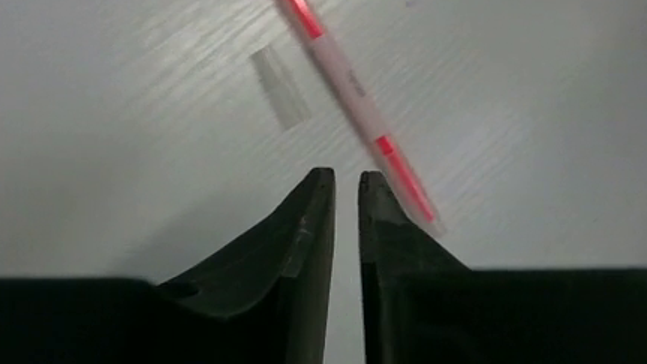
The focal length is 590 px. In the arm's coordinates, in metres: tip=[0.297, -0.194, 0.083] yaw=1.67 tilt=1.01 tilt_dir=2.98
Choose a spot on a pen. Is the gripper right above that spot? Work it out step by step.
Pen: at (336, 68)
Spot straight below the gripper: (269, 174)
Offset right in the image ≈ 0.026 m
Offset up in the image ≈ 0.043 m
Image right, in the arm's axes = (cos(yaw), sin(yaw)) = (cos(1.67), sin(1.67)) = (-0.099, 0.995)
Image up, in the arm's axes = (-sin(yaw), cos(yaw)) = (-0.995, -0.099)
Move = offset right × image right + offset up × image up = 0.026 × (-0.099, 0.995) + 0.043 × (-0.995, -0.099) = (-0.045, 0.022) m
New position = tip + move = (0.297, -0.194) + (-0.045, 0.022) = (0.252, -0.172) m
Length of the move = √((-0.045)² + 0.022²) = 0.050 m
Lined up (within 0.02 m)? 0.050 ≥ 0.02, so no
